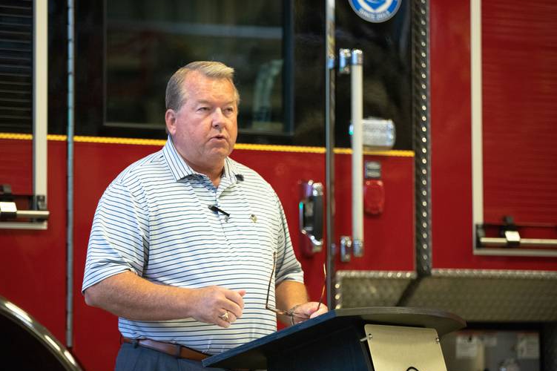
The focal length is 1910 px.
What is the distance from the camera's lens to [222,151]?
5494 mm

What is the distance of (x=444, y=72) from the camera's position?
7281mm

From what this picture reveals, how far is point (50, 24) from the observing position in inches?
247

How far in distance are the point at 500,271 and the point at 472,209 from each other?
0.85 ft

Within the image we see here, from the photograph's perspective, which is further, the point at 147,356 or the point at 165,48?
the point at 165,48

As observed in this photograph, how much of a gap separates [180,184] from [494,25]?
2.32 meters

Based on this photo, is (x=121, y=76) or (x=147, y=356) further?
(x=121, y=76)

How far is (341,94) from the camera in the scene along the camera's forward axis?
23.1 ft

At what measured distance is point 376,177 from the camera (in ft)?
23.1

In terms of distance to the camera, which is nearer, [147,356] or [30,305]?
[147,356]

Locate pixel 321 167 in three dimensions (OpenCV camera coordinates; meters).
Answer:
(0.16, -0.07, 6.92)

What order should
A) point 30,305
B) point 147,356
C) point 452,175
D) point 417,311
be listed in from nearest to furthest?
point 417,311, point 147,356, point 30,305, point 452,175

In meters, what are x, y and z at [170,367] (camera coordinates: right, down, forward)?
(-0.29, 0.49, 5.16)

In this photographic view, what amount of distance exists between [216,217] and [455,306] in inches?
75.1

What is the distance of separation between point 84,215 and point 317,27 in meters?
1.27

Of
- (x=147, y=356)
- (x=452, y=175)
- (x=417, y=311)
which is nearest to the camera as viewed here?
(x=417, y=311)

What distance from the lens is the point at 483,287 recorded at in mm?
7217

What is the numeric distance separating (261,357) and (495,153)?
2.85 m

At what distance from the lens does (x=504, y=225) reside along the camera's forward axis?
7.29 m

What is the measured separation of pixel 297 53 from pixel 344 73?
20 centimetres

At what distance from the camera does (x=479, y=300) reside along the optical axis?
719cm

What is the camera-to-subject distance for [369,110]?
7.11 meters

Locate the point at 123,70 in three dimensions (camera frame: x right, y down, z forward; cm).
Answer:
(-52, -39, 647)
